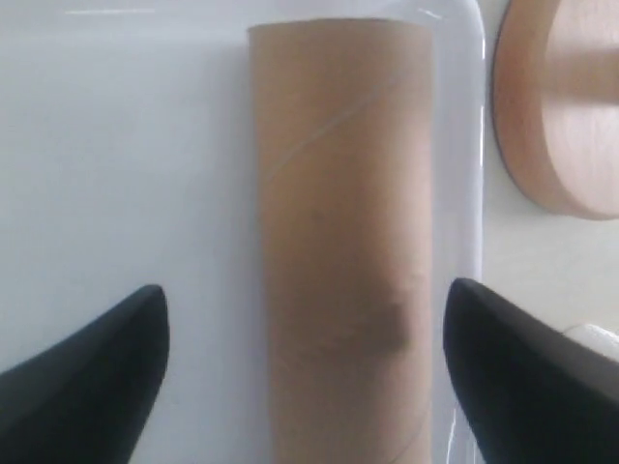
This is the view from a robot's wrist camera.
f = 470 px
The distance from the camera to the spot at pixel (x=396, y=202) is 0.12 m.
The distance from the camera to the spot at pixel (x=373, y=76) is 0.11 m.
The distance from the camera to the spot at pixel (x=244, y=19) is 0.15 m.
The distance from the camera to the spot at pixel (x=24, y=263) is 0.14 m.
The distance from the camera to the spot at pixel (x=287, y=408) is 0.13 m.
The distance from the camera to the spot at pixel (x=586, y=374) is 0.08 m.
